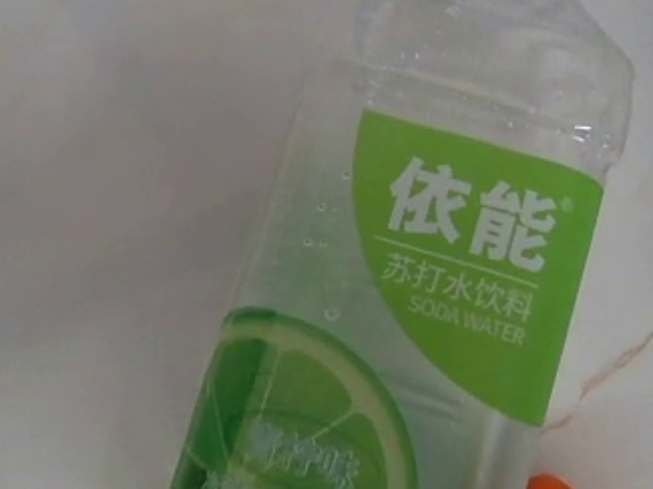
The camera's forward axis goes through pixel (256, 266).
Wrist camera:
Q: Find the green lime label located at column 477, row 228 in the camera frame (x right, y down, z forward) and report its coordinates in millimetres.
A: (34, -6, 123)
